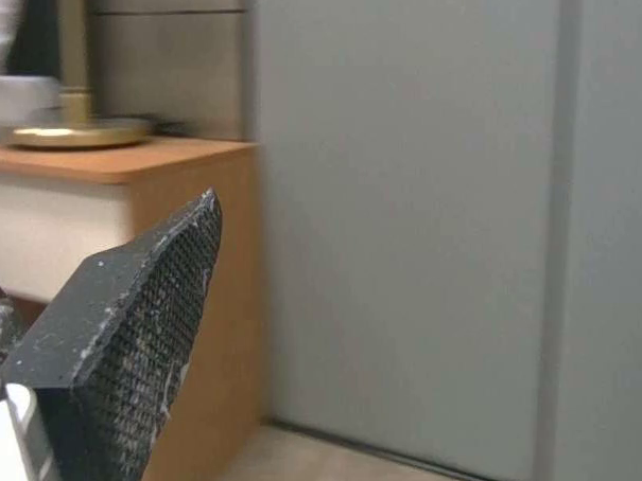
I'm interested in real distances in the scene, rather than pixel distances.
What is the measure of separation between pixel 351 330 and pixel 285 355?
0.15 m

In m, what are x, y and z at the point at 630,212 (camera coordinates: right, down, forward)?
(0.481, -0.031, 0.738)

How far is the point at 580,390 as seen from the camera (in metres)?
0.84

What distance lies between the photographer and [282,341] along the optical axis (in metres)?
1.03

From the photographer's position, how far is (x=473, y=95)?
2.566 feet

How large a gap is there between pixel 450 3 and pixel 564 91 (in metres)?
0.20

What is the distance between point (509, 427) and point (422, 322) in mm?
214

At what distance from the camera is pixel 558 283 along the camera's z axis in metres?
0.81

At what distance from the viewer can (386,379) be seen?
96.9 cm

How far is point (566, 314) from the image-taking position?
2.675 ft

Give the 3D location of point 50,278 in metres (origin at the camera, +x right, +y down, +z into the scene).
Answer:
(-0.375, 0.037, 0.780)

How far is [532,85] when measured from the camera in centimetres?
74.5

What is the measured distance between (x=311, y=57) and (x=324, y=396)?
489 millimetres

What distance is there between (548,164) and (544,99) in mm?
79

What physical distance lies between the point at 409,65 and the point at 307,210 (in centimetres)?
27.1

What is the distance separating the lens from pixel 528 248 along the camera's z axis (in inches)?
31.91

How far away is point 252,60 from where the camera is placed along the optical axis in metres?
0.91

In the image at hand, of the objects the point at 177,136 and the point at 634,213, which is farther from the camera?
the point at 177,136

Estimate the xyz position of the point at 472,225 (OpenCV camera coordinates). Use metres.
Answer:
(0.255, -0.019, 0.834)
